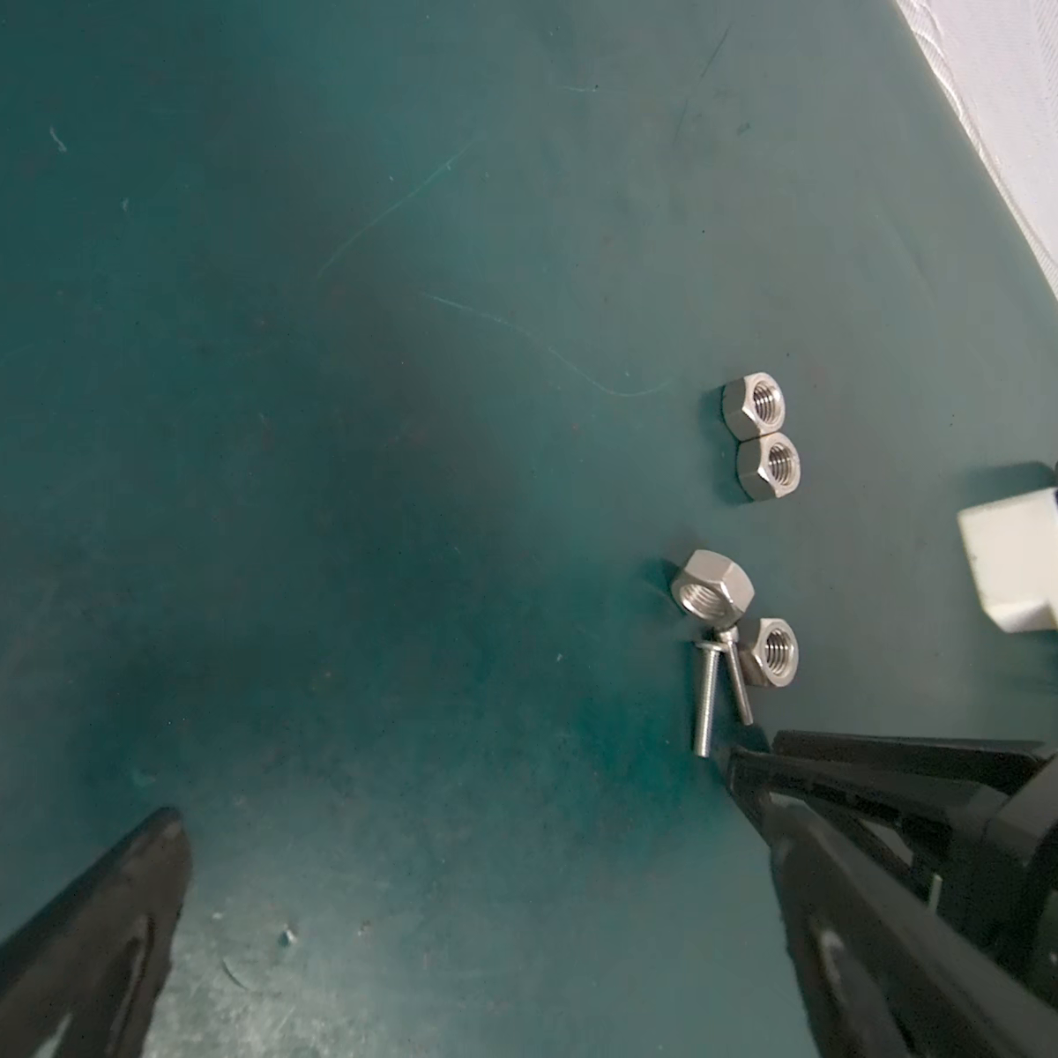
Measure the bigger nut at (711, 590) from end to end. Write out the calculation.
Actual size ~ 2.3 cm
Endpoints: (696, 617), (730, 560)
Size in the image = sqrt((730 - 696)**2 + (617 - 560)**2) = 66 px
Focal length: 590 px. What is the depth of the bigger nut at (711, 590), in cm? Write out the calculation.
Distance = focal length * actual size / size in the image = 590 * 2.3 / 66 = 20.6 cm
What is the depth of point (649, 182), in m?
0.236
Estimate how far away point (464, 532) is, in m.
0.175
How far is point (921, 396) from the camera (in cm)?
32.0
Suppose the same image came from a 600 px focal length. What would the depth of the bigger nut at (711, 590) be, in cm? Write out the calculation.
Distance = focal length * actual size / size in the image = 600 * 2.3 / 66 = 20.9 cm
